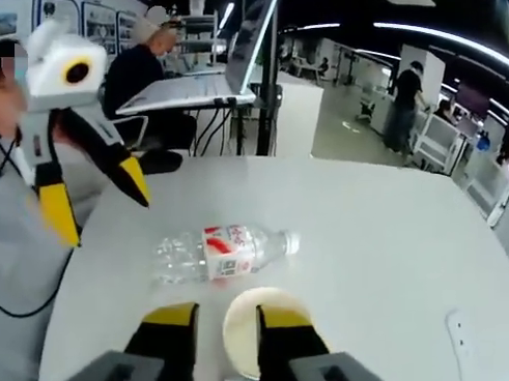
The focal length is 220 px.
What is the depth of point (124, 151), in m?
0.189
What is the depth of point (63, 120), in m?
0.164
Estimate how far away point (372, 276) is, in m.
0.249
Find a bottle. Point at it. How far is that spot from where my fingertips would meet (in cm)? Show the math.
Where the fingertips would meet: pixel (241, 298), depth ≈ 12.8 cm
Bottle: pixel (216, 253), depth ≈ 22.3 cm
Ahead = object depth - fingertip depth = 22.3 - 12.8 = 9.5 cm
Right of the fingertips ≈ -1.9 cm
Down from the fingertips ≈ -1.0 cm
Straight-line distance = sqrt(ahead^2 + right^2 + down^2) = sqrt(9.5^2 + (-1.9)^2 + (-1.0)^2) = 9.7 cm
